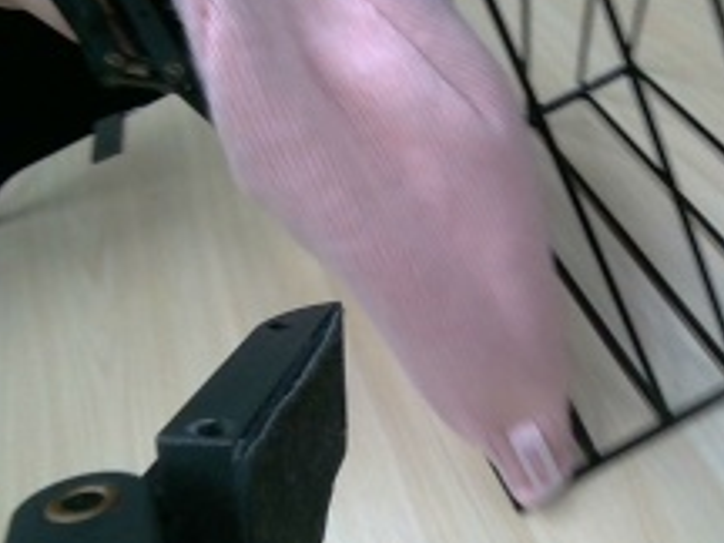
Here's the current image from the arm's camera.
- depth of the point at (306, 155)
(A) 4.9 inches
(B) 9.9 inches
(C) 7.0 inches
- C
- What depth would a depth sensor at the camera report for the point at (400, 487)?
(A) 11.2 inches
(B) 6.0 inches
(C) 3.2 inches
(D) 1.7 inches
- A
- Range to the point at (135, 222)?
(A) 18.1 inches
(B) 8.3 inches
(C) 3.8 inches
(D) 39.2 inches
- A
